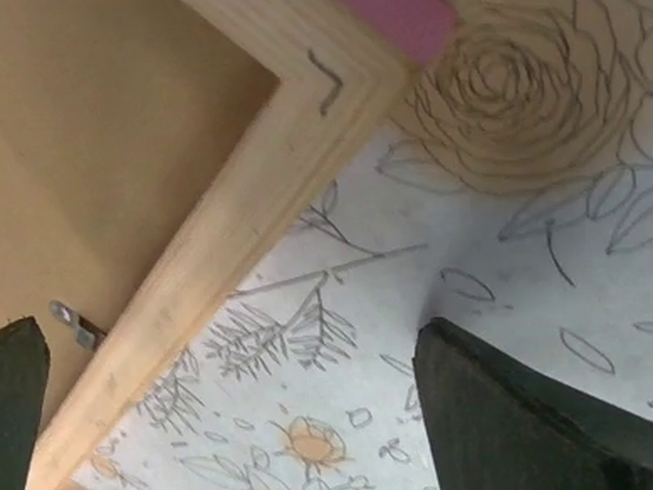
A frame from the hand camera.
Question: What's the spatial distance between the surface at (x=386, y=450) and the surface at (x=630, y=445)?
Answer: 11 cm

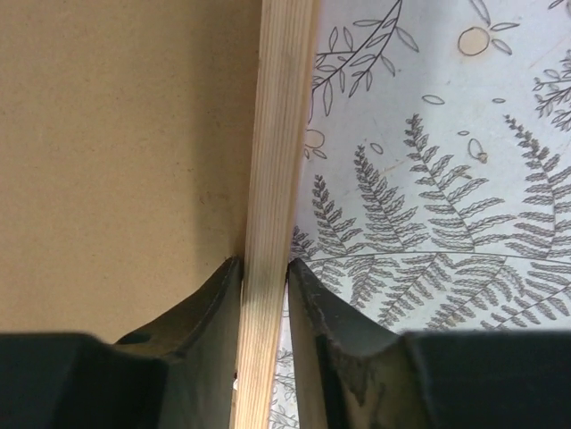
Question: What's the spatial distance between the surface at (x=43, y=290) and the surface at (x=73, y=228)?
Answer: 4 cm

